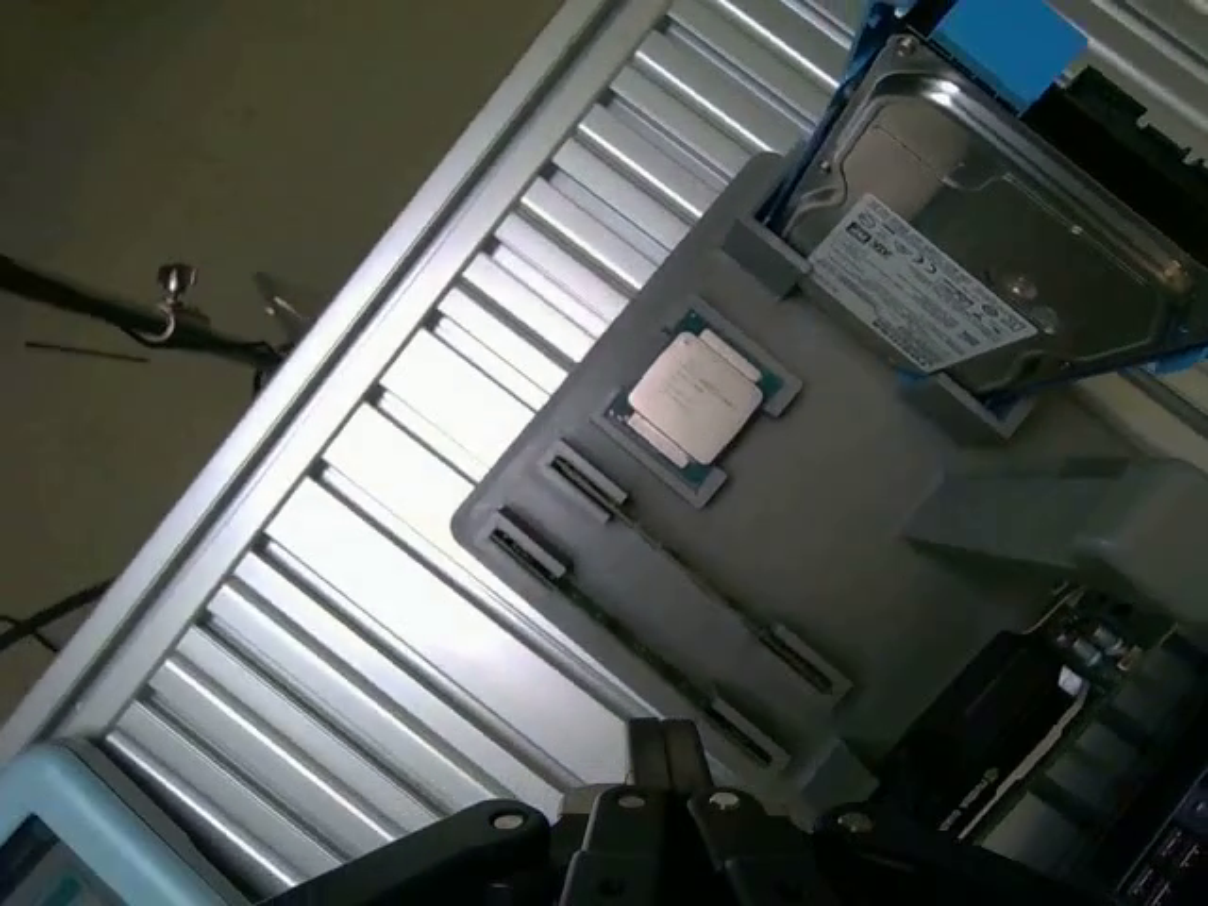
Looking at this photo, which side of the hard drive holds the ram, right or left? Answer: left
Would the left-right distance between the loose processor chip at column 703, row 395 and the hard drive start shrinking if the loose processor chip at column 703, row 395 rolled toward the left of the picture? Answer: no
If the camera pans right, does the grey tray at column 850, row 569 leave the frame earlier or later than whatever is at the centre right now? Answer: later
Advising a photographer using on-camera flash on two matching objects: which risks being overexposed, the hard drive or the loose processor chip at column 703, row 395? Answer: the hard drive
